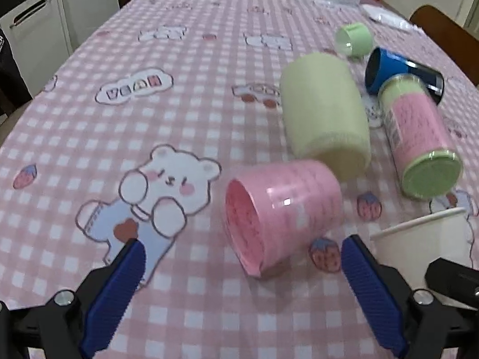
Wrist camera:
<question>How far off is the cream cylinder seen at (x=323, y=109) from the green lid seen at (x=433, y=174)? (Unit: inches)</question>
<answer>Around 4.8 in, point to point.</answer>
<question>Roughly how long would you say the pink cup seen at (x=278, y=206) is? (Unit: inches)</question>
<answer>3.4 in.</answer>
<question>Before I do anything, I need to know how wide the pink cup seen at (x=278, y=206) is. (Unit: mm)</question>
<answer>Looks like 58 mm.</answer>
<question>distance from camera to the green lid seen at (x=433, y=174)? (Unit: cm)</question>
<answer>About 21.0 cm.</answer>
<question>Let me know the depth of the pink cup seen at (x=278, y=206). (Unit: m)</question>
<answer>0.155 m from the camera.</answer>
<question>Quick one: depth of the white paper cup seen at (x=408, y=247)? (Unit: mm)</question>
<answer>It's about 136 mm away.</answer>
